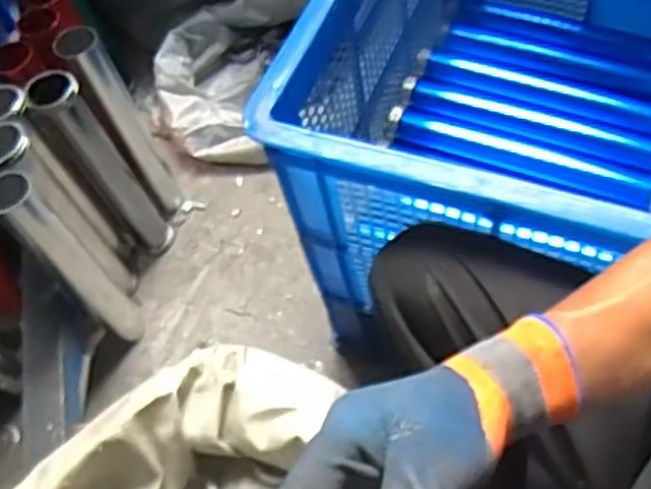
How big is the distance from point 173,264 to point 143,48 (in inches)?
17.16

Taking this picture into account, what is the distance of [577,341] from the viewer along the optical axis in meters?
0.39

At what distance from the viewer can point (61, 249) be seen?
3.048ft

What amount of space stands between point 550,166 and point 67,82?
598 millimetres

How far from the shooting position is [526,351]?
0.39 m

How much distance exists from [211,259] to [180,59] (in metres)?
0.36

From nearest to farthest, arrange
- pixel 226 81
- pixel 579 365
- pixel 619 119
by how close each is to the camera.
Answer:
pixel 579 365 → pixel 619 119 → pixel 226 81

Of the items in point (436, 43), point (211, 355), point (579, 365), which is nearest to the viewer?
point (579, 365)

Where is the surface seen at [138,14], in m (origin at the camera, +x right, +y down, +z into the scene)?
(-0.326, -0.403, 1.294)

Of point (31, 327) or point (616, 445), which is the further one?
point (31, 327)

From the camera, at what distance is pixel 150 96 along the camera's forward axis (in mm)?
1306

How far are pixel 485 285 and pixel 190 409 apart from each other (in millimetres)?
261

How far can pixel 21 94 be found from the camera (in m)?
0.88

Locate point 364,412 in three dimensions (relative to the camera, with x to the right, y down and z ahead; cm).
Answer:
(1.9, 8.0, 36.4)

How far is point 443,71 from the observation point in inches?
39.06

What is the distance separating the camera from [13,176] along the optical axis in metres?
0.84

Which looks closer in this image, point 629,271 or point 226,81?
point 629,271

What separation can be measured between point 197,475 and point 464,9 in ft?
2.34

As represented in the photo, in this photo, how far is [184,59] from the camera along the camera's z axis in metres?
1.25

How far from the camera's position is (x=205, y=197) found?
3.957 feet

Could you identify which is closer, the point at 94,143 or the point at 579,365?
the point at 579,365

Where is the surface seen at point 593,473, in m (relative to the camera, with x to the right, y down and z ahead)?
(0.195, 0.165, 0.534)

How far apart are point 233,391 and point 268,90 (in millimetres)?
258
